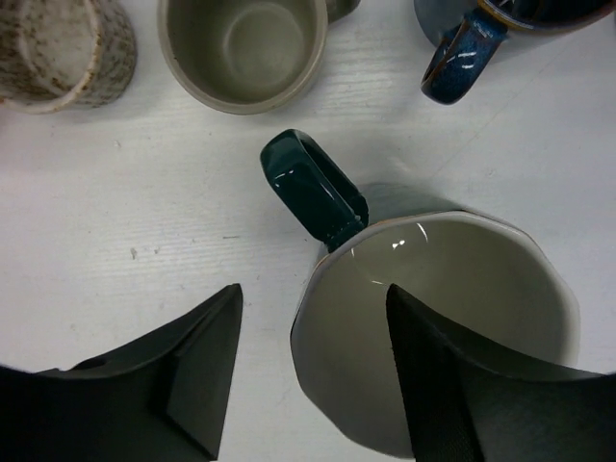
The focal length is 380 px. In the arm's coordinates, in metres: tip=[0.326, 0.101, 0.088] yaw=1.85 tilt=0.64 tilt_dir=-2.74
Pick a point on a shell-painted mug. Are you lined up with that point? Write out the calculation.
Shell-painted mug: pixel (467, 29)
Going straight down, the gripper lands at: (312, 282)
Gap right in the picture ≈ 0.052 m
Gap up in the picture ≈ 0.089 m
Picture right, in the arm's axes = (cos(yaw), sin(yaw)) = (cos(1.85), sin(1.85)) = (-0.276, 0.961)
Picture up, in the arm's axes = (-sin(yaw), cos(yaw)) = (-0.961, -0.276)
Move = gap right × picture right + gap up × picture up = 0.052 × (-0.276, 0.961) + 0.089 × (-0.961, -0.276) = (-0.100, 0.025) m
Goal = tip + move = (0.326, 0.101) + (-0.100, 0.025) = (0.226, 0.126) m
Length of the move = √((-0.100)² + 0.025²) = 0.103 m
Lined up (within 0.02 m)? 0.103 ≥ 0.02, so no
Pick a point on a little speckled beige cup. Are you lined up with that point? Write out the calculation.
Little speckled beige cup: pixel (67, 50)
Going straight down, the gripper lands at: (312, 282)
Gap right in the picture ≈ -0.133 m
Gap up in the picture ≈ 0.101 m
Picture right, in the arm's axes = (cos(yaw), sin(yaw)) = (cos(1.85), sin(1.85)) = (-0.276, 0.961)
Picture up, in the arm's axes = (-sin(yaw), cos(yaw)) = (-0.961, -0.276)
Move = gap right × picture right + gap up × picture up = -0.133 × (-0.276, 0.961) + 0.101 × (-0.961, -0.276) = (-0.060, -0.156) m
Goal = tip + move = (0.326, 0.101) + (-0.060, -0.156) = (0.266, -0.055) m
Length of the move = √((-0.060)² + (-0.156)²) = 0.167 m
Lined up (within 0.02 m)? 0.167 ≥ 0.02, so no
